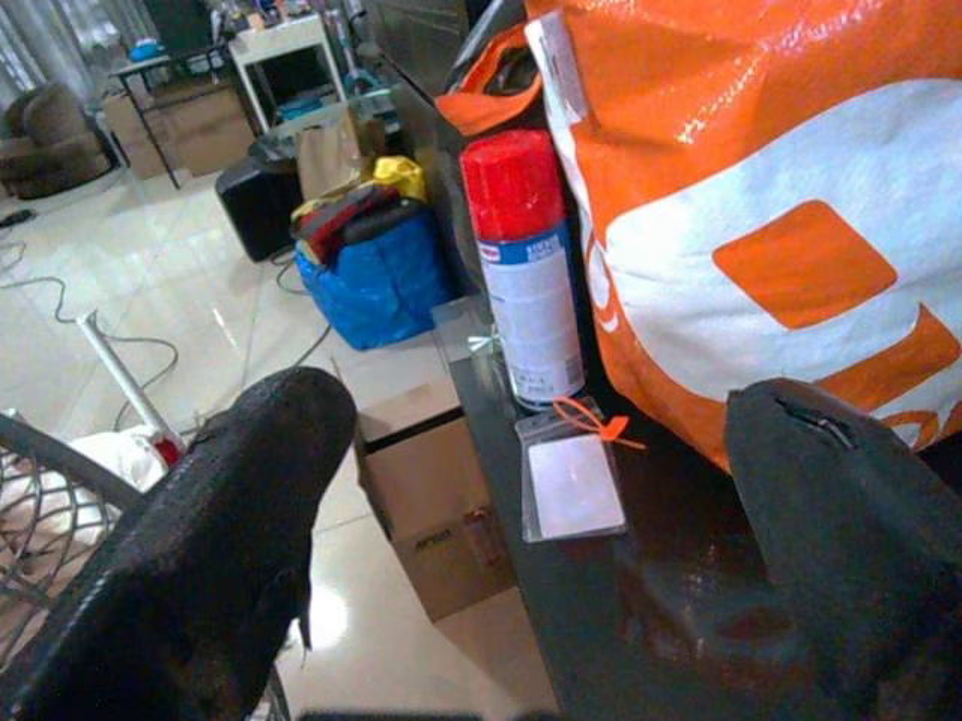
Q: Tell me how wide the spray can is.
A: about 5.6 centimetres
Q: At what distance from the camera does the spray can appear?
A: about 35.1 centimetres
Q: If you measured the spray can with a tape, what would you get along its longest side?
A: about 18.7 centimetres
